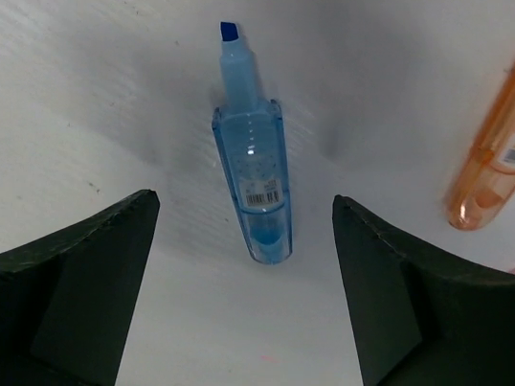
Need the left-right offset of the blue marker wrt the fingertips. right 0.003 metres
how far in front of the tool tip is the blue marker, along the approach 0.016 metres
